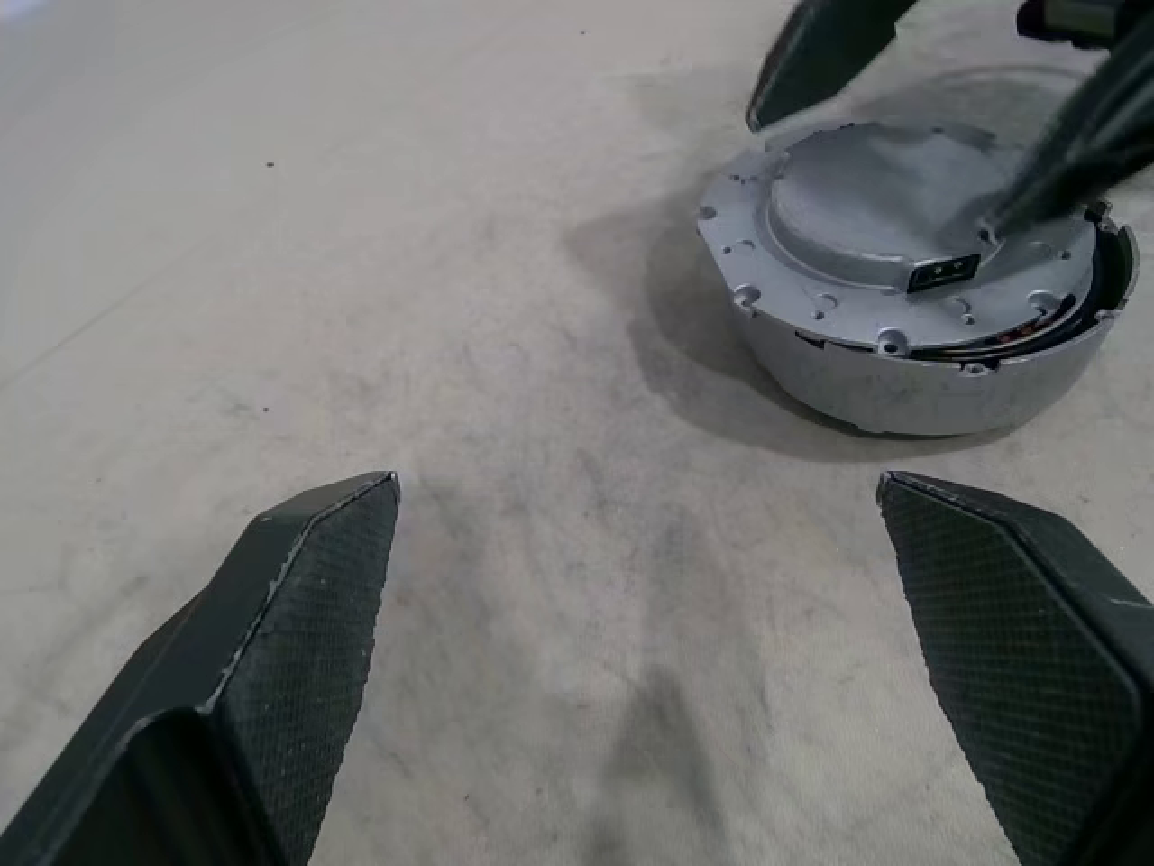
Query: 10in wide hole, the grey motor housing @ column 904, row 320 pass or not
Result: Yes
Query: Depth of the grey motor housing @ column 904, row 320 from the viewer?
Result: Roughly 16.0cm from the viewpoint.
